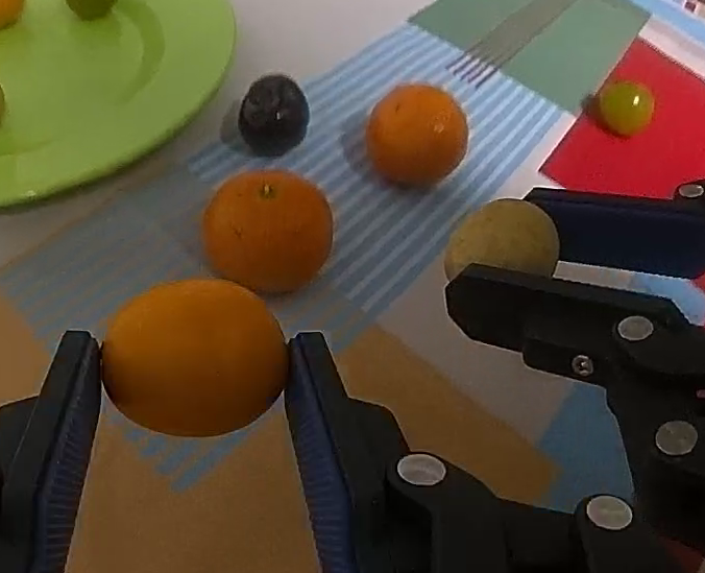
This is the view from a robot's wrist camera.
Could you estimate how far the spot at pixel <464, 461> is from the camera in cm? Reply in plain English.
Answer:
Estimated at 19 cm.
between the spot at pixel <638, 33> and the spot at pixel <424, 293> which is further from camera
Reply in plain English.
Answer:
The spot at pixel <638, 33> sits farther back.
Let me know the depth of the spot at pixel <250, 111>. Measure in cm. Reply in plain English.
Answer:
About 23 cm from the camera.
